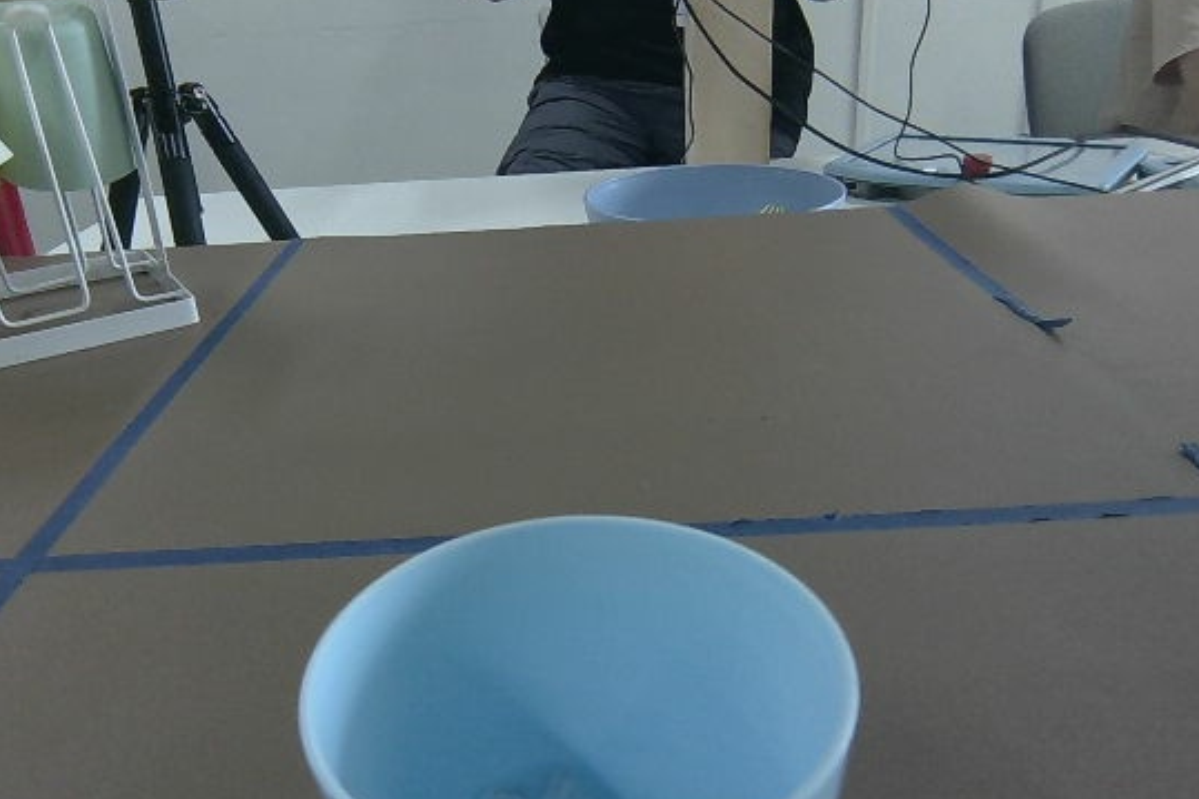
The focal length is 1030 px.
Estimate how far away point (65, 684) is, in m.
0.284
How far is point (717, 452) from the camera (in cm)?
38.8
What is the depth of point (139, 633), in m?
0.304
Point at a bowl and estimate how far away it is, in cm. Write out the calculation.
Position in the image: (677, 192)
Edge pixels: (585, 197), (840, 183)
Size in pixels = √((840 - 585)² + (197 - 183)²) = 255 px
Real size ≈ 19.5 cm
Distance = focal length × real size / size in pixels = 1030 × 19.5 / 255 = 78.8 cm
